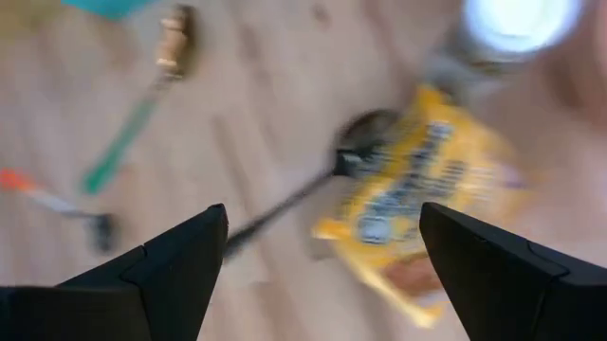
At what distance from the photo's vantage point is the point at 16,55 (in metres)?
0.32

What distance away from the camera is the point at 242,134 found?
0.28m

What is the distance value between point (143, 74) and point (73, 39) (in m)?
0.09

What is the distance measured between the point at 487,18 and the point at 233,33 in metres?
0.21

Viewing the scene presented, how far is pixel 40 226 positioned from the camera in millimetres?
310

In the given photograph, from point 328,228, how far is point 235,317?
140 millimetres

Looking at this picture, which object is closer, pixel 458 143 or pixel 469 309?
pixel 469 309

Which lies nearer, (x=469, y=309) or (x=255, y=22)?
(x=469, y=309)

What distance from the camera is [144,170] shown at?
0.29 metres

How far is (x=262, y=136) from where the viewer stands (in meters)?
0.27

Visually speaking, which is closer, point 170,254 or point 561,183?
point 170,254

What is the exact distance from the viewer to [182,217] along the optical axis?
28.4 centimetres

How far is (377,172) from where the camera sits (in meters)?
0.21

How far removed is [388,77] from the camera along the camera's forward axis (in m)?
0.26

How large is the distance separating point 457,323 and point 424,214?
192 mm

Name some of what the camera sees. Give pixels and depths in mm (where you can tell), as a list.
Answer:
- clear jar (503,33)
- yellow snack packet (417,203)
- dark-handled spoon (313,185): 264 mm

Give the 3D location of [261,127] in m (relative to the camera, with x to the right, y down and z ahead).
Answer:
(-0.035, -0.037, 0.274)

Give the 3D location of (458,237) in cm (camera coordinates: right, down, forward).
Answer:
(4.4, 1.9, 8.5)
